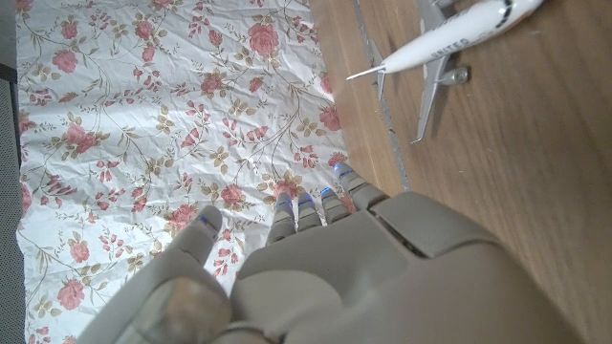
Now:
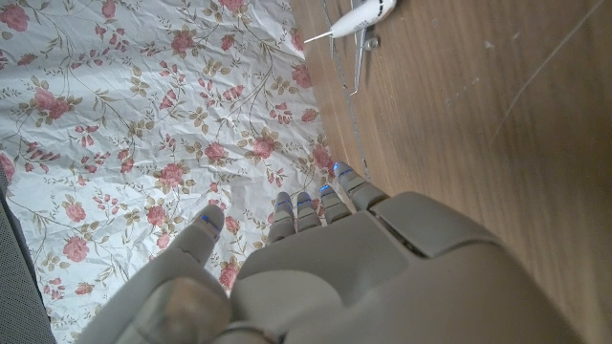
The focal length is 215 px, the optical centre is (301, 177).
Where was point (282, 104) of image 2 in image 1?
[308, 147]
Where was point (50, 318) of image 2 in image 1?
out of view
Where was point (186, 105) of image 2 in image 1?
[208, 144]
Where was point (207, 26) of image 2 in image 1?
[238, 69]
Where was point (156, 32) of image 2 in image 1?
[188, 74]
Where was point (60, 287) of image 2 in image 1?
[46, 338]
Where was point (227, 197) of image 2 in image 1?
[239, 247]
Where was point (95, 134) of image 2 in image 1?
[114, 169]
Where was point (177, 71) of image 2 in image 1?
[203, 110]
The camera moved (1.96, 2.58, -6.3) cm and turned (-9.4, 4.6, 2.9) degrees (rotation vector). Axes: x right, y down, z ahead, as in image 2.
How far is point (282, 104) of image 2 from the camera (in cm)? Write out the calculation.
Same point in image 1: (308, 147)
Lens distortion: small, but non-square pixels can throw off triangulation
Depth by eye ≈ 56.8 cm
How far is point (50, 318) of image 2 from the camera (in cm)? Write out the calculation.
Same point in image 1: out of view, so can't triangulate
Depth by eye ≈ 55.8 cm
